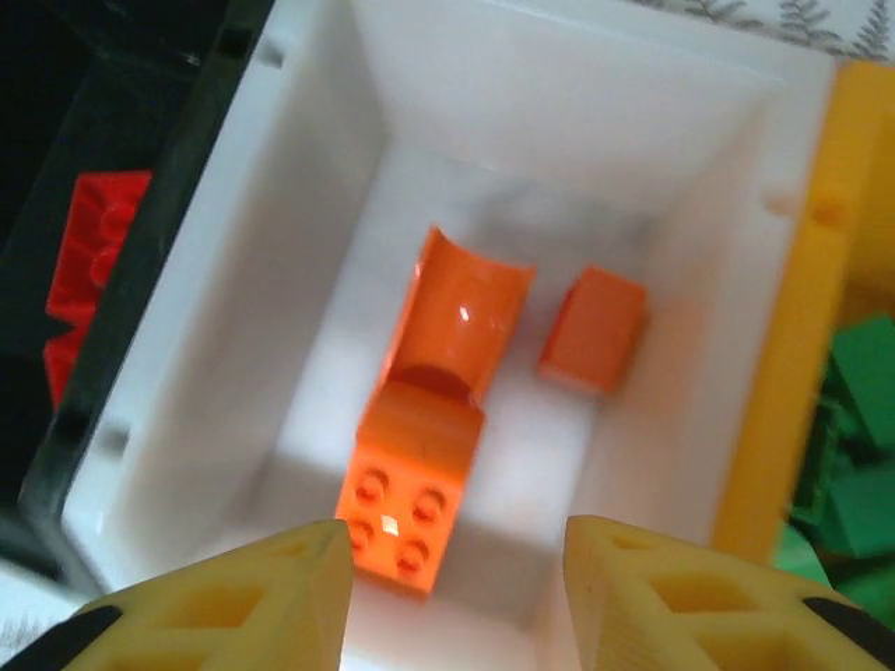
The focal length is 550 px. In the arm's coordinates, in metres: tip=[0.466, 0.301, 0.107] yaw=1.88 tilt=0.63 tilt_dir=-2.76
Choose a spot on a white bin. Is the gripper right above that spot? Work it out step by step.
White bin: at (336, 278)
Spot straight below the gripper: (467, 506)
Error right in the picture ≈ -0.044 m
Error up in the picture ≈ 0.072 m
Picture right, in the arm's axes = (cos(yaw), sin(yaw)) = (cos(1.88), sin(1.88)) = (-0.304, 0.953)
Picture up, in the arm's axes = (-sin(yaw), cos(yaw)) = (-0.953, -0.304)
Move = error right · picture right + error up · picture up = -0.044 · (-0.304, 0.953) + 0.072 · (-0.953, -0.304) = (-0.055, -0.064) m
Target = tip + move = (0.466, 0.301) + (-0.055, -0.064) = (0.411, 0.237) m
Distance to move = √((-0.055)² + (-0.064)²) = 0.084 m
Lined up (within 0.02 m)? 0.084 ≥ 0.02, so no
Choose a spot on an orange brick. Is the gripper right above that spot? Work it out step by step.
Orange brick: at (407, 496)
Spot straight below the gripper: (467, 506)
Error right in the picture ≈ -0.016 m
Error up in the picture ≈ 0.003 m
Picture right, in the arm's axes = (cos(yaw), sin(yaw)) = (cos(1.88), sin(1.88)) = (-0.304, 0.953)
Picture up, in the arm's axes = (-sin(yaw), cos(yaw)) = (-0.953, -0.304)
Move = error right · picture right + error up · picture up = -0.016 · (-0.304, 0.953) + 0.003 · (-0.953, -0.304) = (0.002, -0.016) m
Target = tip + move = (0.466, 0.301) + (0.002, -0.016) = (0.468, 0.285) m
Distance to move = √(0.002² + (-0.016)²) = 0.016 m
Lined up (within 0.02 m)? 0.016 < 0.02, so yes
